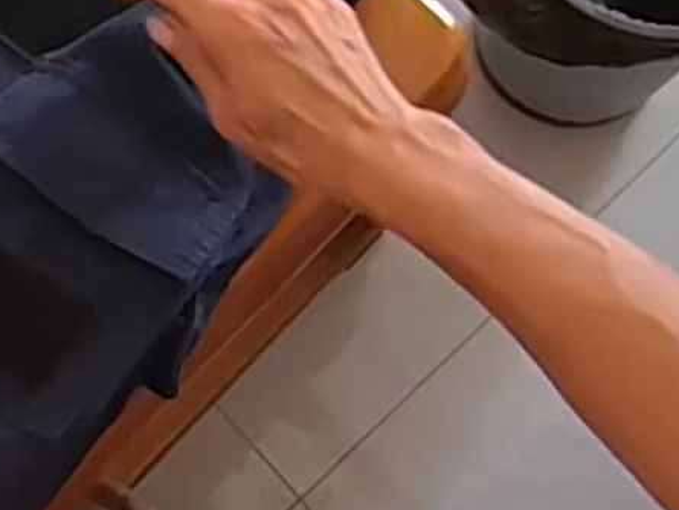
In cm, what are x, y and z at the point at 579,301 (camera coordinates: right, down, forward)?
(7.8, 1.5, 35.8)

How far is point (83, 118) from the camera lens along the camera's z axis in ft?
1.51

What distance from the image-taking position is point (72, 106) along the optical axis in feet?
1.50

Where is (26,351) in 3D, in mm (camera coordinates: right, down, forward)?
(-136, 41, 453)

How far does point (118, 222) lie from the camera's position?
464 millimetres

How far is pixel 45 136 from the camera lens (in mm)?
453

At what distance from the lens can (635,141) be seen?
99.1 centimetres

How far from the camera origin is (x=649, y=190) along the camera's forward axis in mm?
1268

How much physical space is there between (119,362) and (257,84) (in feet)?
0.47

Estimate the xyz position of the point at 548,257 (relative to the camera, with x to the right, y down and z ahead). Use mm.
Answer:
(70, 0, 365)

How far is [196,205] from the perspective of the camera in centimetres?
48.2

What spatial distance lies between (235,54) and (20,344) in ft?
0.53

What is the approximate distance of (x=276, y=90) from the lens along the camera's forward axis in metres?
0.39

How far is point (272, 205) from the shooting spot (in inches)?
19.51
